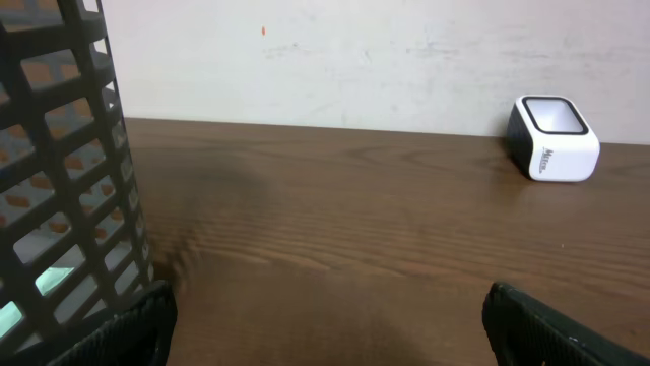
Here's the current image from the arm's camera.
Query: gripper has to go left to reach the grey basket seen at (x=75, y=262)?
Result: yes
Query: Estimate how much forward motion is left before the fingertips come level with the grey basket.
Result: about 7.1 cm
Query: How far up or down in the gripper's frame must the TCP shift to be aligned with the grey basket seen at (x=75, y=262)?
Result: down: 4.6 cm
